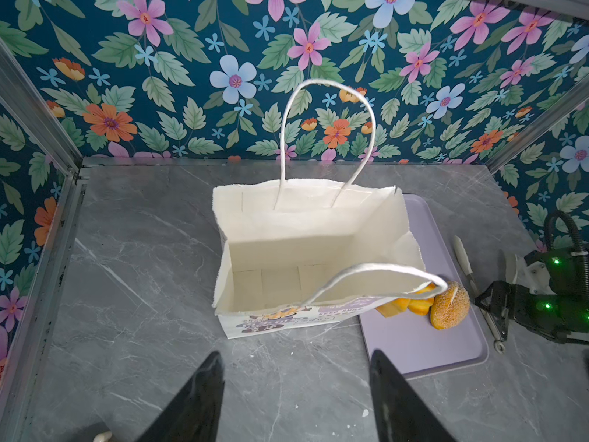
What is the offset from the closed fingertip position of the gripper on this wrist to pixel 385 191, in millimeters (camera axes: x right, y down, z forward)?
(107, -84, 200)

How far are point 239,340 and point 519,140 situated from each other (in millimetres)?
944

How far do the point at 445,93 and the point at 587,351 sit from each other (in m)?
0.644

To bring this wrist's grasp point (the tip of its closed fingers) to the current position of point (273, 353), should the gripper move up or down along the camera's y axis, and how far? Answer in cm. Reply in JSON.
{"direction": "down", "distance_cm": 16.4}

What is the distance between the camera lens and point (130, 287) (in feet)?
1.426

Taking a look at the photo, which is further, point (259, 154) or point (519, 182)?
point (519, 182)

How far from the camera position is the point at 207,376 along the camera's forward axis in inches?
3.11

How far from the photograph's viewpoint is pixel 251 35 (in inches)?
16.44

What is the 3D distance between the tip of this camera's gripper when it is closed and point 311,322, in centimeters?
35.1

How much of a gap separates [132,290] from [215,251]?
150 millimetres

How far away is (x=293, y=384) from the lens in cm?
41.4

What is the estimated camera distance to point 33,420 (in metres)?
0.335

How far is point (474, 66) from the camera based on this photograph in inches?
20.96

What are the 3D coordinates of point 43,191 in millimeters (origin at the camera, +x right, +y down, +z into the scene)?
(-495, -54, 494)

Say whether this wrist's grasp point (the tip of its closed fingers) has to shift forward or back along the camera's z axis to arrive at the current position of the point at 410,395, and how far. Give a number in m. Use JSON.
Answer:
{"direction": "back", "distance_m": 0.025}

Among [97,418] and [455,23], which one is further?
[455,23]

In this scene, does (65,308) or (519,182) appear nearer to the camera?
(65,308)

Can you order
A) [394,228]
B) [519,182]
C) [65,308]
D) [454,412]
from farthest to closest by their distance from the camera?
1. [519,182]
2. [454,412]
3. [65,308]
4. [394,228]

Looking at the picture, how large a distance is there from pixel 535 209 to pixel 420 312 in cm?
56.7

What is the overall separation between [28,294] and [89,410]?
0.242m

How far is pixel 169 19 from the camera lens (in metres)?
0.382

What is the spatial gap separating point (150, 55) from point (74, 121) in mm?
217

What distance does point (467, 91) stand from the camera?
58.6cm

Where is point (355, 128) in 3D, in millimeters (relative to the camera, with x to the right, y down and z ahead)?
(153, -217, 622)

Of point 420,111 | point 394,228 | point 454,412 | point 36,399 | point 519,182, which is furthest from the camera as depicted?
point 519,182

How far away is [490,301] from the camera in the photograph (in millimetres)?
482

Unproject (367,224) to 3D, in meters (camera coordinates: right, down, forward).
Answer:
(0.103, 0.005, 0.352)
